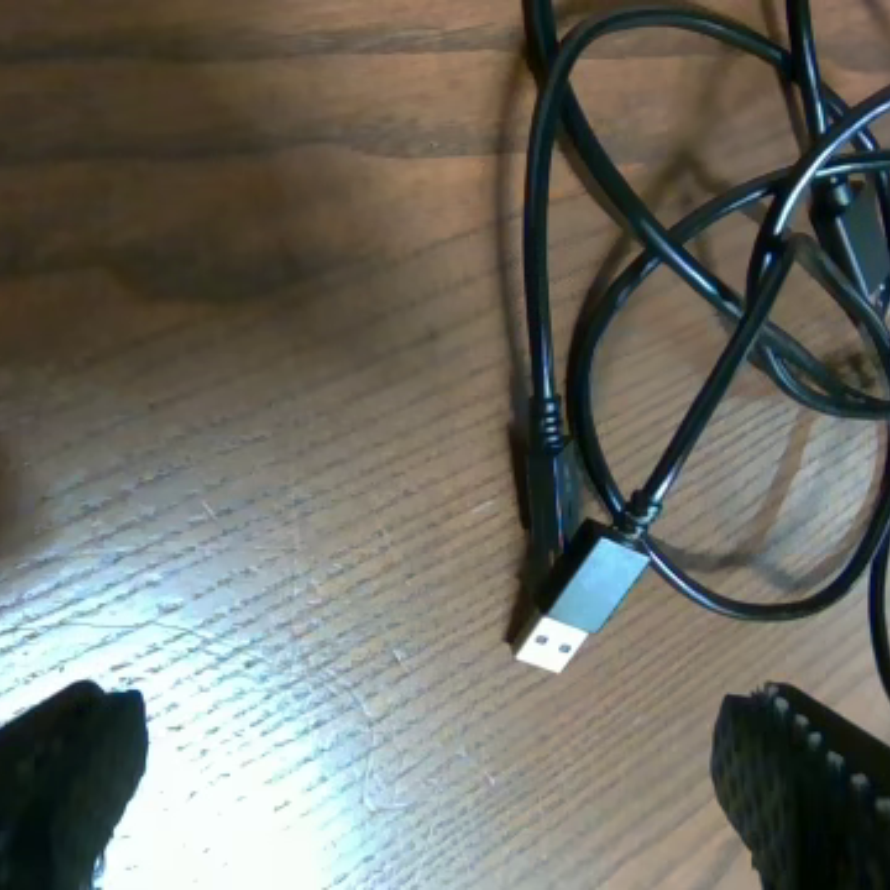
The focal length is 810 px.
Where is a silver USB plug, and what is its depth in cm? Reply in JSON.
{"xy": [577, 606], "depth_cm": 16.6}
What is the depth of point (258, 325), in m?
0.132
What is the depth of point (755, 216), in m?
0.193
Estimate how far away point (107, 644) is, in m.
0.126
